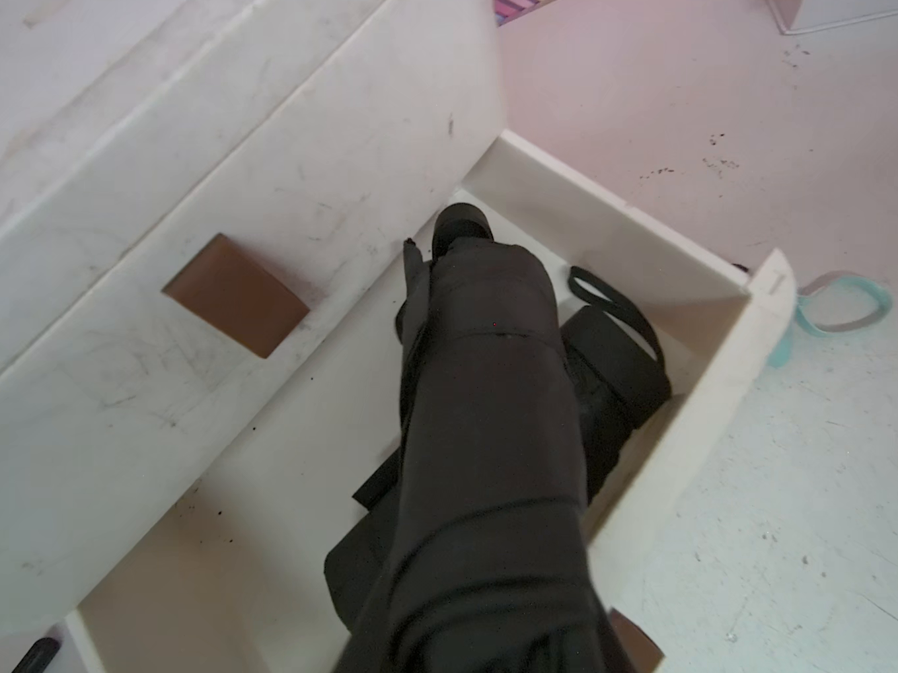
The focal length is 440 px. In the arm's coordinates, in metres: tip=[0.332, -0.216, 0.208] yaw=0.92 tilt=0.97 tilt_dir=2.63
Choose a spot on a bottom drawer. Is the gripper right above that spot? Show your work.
Bottom drawer: pixel (212, 625)
Where the gripper would land: (540, 557)
Offset right in the picture ≈ -0.137 m
Offset up in the picture ≈ -0.024 m
Picture right, in the arm's axes = (cos(yaw), sin(yaw)) = (cos(0.92), sin(0.92)) = (0.606, 0.796)
Picture up, in the arm's axes = (-sin(yaw), cos(yaw)) = (-0.796, 0.606)
Move = offset right × picture right + offset up × picture up = -0.137 × (0.606, 0.796) + (-0.024) × (-0.796, 0.606) = (-0.064, -0.124) m
Target = tip + move = (0.332, -0.216) + (-0.064, -0.124) = (0.268, -0.340) m
Length of the move = √((-0.064)² + (-0.124)²) = 0.140 m
Lined up (within 0.02 m)? 0.140 ≥ 0.02, so no
